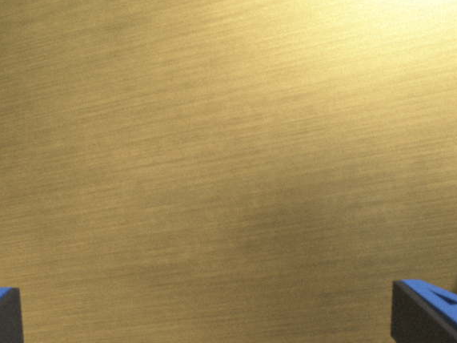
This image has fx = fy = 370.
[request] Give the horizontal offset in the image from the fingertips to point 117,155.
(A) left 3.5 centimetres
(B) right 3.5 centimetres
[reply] A
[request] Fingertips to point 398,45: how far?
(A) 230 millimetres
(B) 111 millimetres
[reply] B
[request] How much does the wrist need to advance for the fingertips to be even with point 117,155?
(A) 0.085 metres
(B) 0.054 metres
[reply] B
